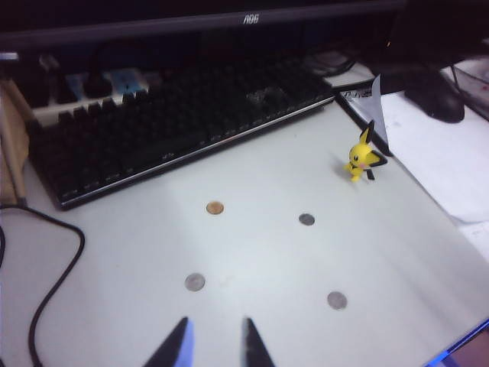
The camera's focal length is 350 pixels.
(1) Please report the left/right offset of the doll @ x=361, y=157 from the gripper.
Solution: right 14.6 centimeters
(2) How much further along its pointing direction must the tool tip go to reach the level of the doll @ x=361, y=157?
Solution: 34.0 centimeters
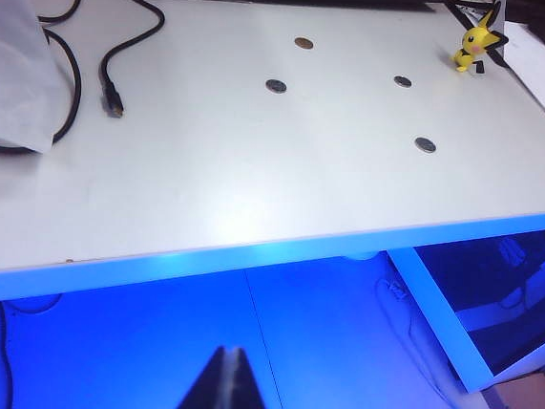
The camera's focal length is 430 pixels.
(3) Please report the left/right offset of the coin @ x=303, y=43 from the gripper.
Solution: right 3.7 centimeters
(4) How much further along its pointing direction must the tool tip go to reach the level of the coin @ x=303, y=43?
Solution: 40.6 centimeters
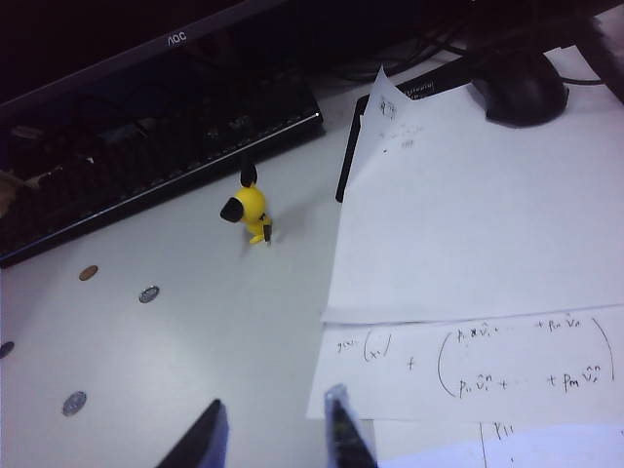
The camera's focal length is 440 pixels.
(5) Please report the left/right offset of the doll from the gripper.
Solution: left 5.2 centimeters
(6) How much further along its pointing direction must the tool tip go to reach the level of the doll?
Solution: 26.7 centimeters
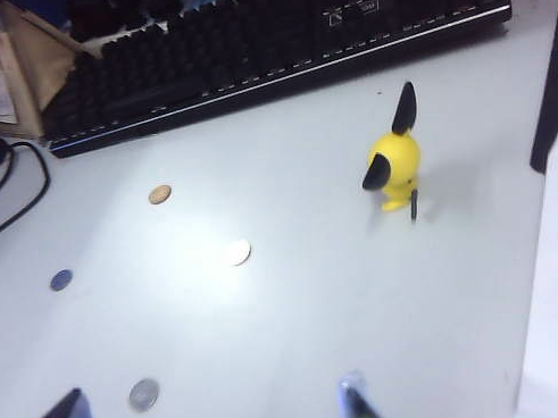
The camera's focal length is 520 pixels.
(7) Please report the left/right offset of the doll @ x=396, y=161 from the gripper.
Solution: right 7.9 centimeters
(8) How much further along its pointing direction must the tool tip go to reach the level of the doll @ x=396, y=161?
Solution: 19.5 centimeters
